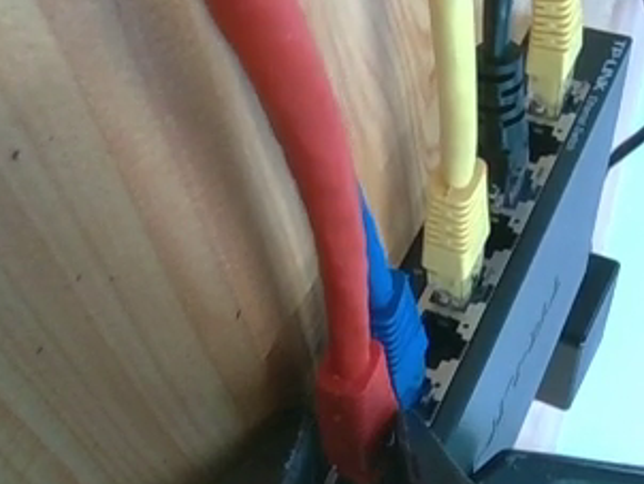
What's the camera's distance to the spot at pixel <487, 446>, in inches? A rough figure will do. Spell it out.

Eight inches

depth of the spot at pixel <355, 310>
Give it in inches. A rough figure will do. Spell it out.

Five inches

how far away is the spot at pixel <182, 158> from the camera in this shot
Give it in inches. A rough figure will do. Spell it out.

Four inches

